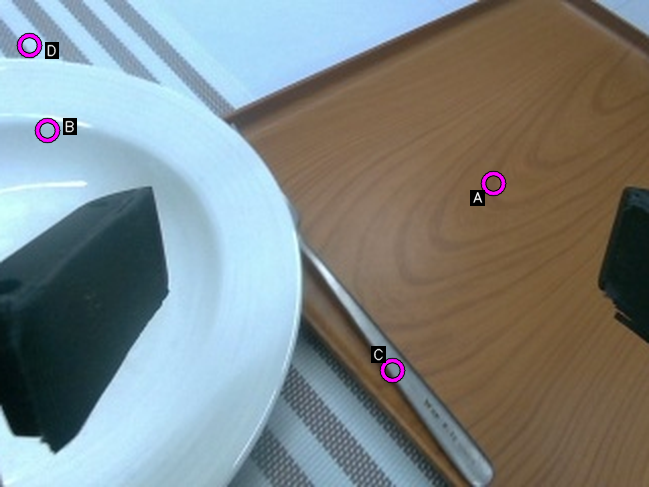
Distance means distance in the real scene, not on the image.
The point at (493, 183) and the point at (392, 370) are thirteen centimetres apart.
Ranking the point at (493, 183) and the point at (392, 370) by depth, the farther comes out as the point at (493, 183).
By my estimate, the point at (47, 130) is twenty centimetres from the camera.
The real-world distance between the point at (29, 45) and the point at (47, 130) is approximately ten centimetres.
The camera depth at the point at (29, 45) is twenty-six centimetres.
